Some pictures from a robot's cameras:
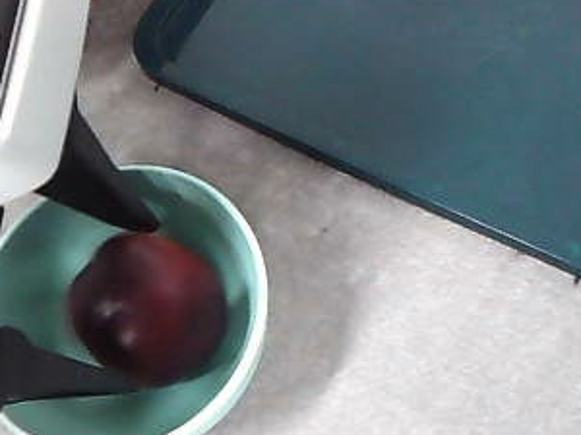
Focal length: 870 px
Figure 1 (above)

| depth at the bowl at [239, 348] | 34 centimetres |
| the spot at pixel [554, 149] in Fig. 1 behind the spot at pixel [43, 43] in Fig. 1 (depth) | 17 centimetres |
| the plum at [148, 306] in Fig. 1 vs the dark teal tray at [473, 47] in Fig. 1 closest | the plum |
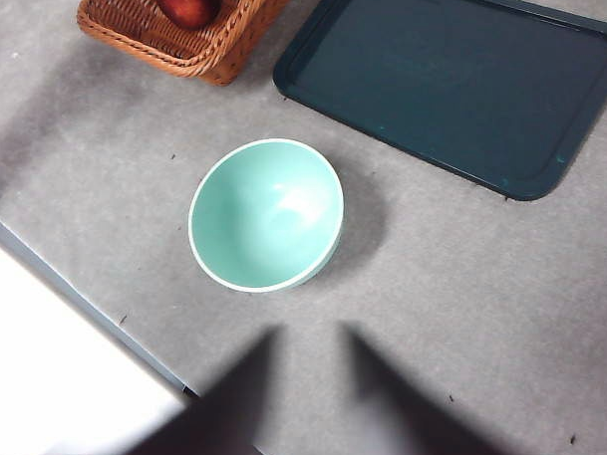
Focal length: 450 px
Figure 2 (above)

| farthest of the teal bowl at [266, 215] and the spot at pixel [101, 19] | the spot at pixel [101, 19] |
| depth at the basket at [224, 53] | 39 centimetres |
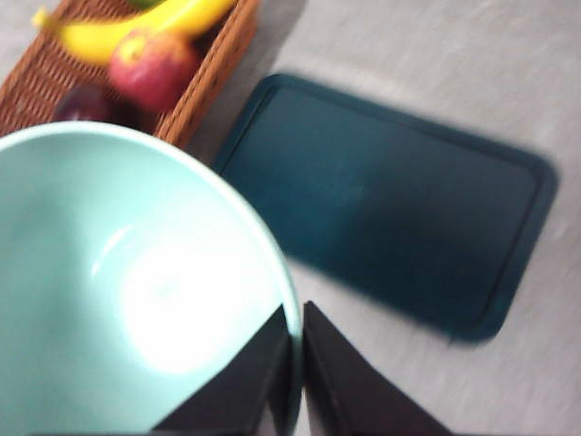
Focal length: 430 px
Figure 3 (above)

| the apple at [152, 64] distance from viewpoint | 36 centimetres |
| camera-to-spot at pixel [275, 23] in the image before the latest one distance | 46 centimetres |
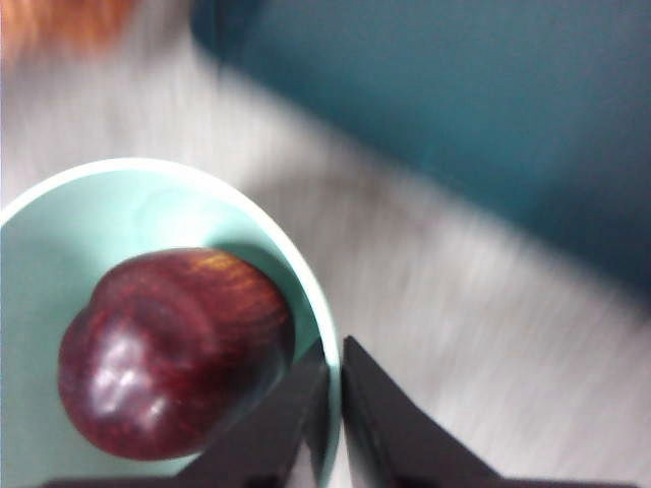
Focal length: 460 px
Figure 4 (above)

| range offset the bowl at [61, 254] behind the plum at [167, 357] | 3 centimetres |
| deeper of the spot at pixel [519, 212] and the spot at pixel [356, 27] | the spot at pixel [356, 27] |
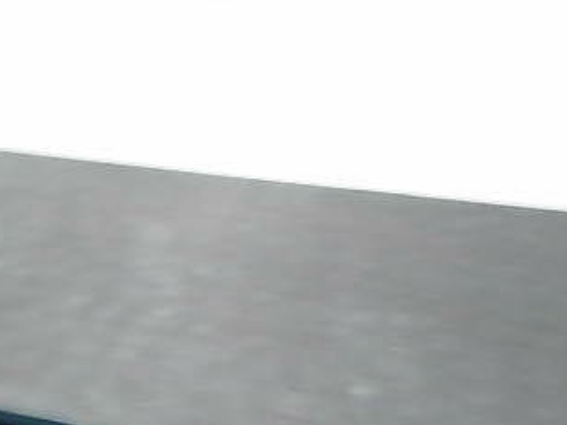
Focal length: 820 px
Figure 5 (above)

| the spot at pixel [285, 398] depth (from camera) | 50 centimetres |
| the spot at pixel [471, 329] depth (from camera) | 58 centimetres |
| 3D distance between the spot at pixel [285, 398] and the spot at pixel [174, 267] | 17 centimetres |
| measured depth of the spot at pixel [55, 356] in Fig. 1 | 29 centimetres |
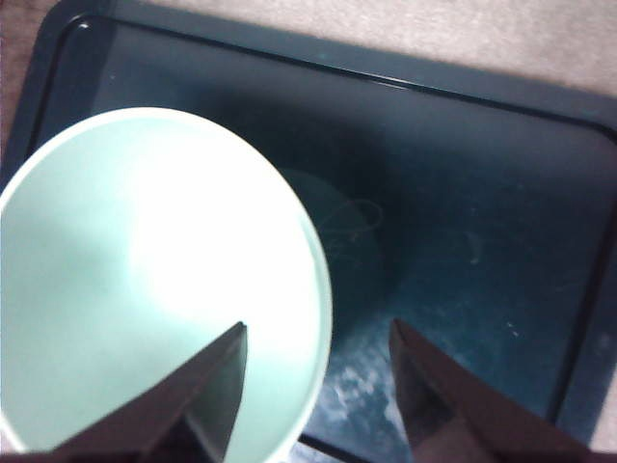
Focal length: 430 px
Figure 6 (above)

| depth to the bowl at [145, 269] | 19 centimetres |
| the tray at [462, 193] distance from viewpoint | 16 centimetres |
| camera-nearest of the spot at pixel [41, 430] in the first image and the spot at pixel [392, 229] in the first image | the spot at pixel [41, 430] in the first image |
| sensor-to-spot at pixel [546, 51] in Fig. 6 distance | 16 centimetres |
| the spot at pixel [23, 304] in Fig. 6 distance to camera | 15 centimetres |
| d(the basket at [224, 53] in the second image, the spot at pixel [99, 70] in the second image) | 21 centimetres |
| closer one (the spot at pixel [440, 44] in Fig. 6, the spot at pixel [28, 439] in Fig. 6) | the spot at pixel [28, 439] in Fig. 6 |
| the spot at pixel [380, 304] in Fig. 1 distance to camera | 36 centimetres |
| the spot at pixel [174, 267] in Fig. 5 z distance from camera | 63 centimetres |
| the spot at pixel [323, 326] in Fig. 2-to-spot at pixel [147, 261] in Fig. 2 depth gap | 6 centimetres |
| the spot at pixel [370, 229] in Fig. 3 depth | 35 centimetres |
